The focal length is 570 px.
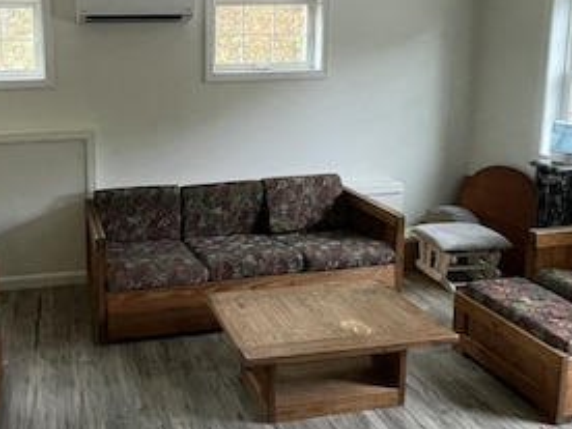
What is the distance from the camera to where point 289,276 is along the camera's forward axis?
3.69 meters

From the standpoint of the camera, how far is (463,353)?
3.65 meters

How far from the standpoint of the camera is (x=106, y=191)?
12.1 ft

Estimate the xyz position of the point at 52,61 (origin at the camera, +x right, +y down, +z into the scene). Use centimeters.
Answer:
(-159, -104, 358)

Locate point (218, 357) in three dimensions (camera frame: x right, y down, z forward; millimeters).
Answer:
(-404, 767, 3339)

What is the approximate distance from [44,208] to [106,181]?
498 mm

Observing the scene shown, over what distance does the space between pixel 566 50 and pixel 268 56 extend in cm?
197

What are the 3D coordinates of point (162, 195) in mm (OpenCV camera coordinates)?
(-843, -127, 3832)

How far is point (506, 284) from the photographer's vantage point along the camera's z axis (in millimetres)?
3526

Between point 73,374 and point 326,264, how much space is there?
164cm

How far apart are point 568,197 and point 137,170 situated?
280 centimetres

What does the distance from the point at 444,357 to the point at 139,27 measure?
273 cm

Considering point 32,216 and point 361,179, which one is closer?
point 32,216

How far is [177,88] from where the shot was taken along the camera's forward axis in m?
4.02

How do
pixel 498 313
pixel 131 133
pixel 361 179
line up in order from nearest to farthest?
pixel 498 313 → pixel 131 133 → pixel 361 179

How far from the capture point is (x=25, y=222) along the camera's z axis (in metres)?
3.74

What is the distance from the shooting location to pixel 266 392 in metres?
2.85

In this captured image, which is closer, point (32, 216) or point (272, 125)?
point (32, 216)

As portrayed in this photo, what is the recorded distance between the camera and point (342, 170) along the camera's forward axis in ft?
15.7

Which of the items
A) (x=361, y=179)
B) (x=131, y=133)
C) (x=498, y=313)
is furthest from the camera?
(x=361, y=179)

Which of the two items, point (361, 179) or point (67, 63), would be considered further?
point (361, 179)

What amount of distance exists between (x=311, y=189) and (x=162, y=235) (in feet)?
3.62

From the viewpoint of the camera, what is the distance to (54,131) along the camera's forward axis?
3671 millimetres
